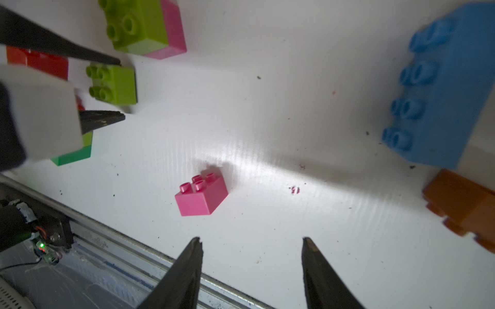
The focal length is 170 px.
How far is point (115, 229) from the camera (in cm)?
23.8
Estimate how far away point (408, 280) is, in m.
0.134
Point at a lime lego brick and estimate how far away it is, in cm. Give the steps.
Position in the image: (136, 32)
Endpoints: (106, 30), (163, 18)
Span in the image = √((163 − 106)² + (30 − 18)²) = 58 px
Actual span ≈ 4.0 cm
Depth = focal length × actual span / span in the image = 170 × 4.0 / 58 = 11.7 cm
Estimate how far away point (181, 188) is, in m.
0.145
